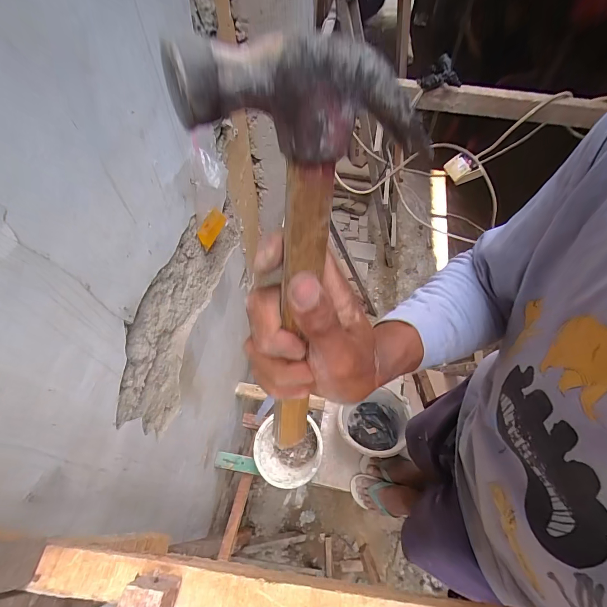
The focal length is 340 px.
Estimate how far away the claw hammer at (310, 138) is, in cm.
20.9
